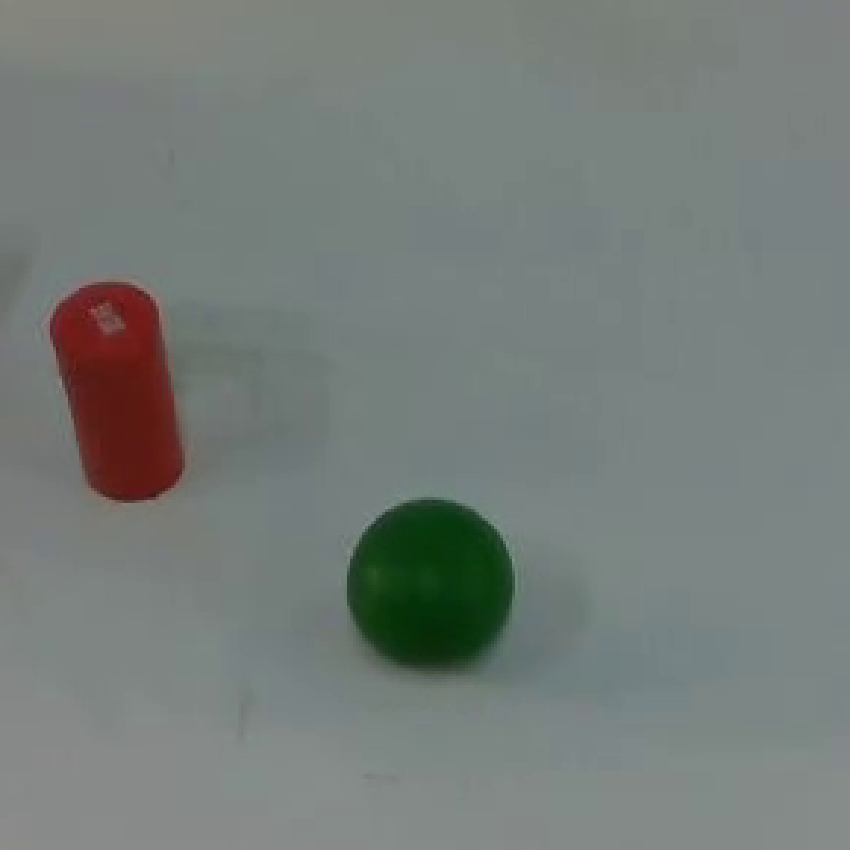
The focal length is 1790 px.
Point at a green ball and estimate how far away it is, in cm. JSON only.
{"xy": [433, 575], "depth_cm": 45.1}
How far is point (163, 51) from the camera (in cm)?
64.8
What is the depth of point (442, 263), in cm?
57.7
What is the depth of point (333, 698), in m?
0.466
